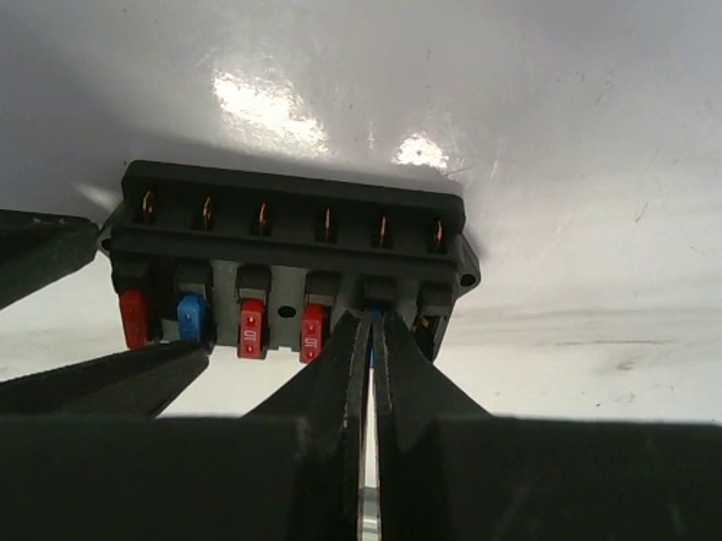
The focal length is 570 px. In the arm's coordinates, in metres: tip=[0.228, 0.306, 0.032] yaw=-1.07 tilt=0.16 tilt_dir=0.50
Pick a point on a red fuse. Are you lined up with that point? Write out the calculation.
Red fuse: pixel (253, 306)
Going straight down, the gripper lands at: (362, 237)
Gap right in the picture ≈ -0.028 m
Gap up in the picture ≈ 0.006 m, ignoring height (the point only appears below the landing spot because of the viewpoint)
Picture right, in the arm's axes = (cos(yaw), sin(yaw)) = (cos(-1.07), sin(-1.07)) = (0.480, -0.877)
Picture up, in the arm's axes = (-sin(yaw), cos(yaw)) = (0.877, 0.480)
Move = gap right × picture right + gap up × picture up = -0.028 × (0.480, -0.877) + 0.006 × (0.877, 0.480) = (-0.008, 0.027) m
New position = tip + move = (0.228, 0.306) + (-0.008, 0.027) = (0.220, 0.333) m
Distance to move = √((-0.008)² + 0.027²) = 0.028 m
Lined up (within 0.02 m)? 0.028 ≥ 0.02, so no
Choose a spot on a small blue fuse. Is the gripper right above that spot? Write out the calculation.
Small blue fuse: pixel (192, 306)
Going straight down, the gripper lands at: (362, 237)
Gap right in the picture ≈ -0.042 m
Gap up in the picture ≈ 0.008 m, ignoring height (the point only appears below the landing spot because of the viewpoint)
Picture right, in the arm's axes = (cos(yaw), sin(yaw)) = (cos(-1.07), sin(-1.07)) = (0.480, -0.877)
Picture up, in the arm's axes = (-sin(yaw), cos(yaw)) = (0.877, 0.480)
Move = gap right × picture right + gap up × picture up = -0.042 × (0.480, -0.877) + 0.008 × (0.877, 0.480) = (-0.013, 0.041) m
New position = tip + move = (0.228, 0.306) + (-0.013, 0.041) = (0.215, 0.347) m
Distance to move = √((-0.013)² + 0.041²) = 0.043 m
Lined up (within 0.02 m)? 0.043 ≥ 0.02, so no
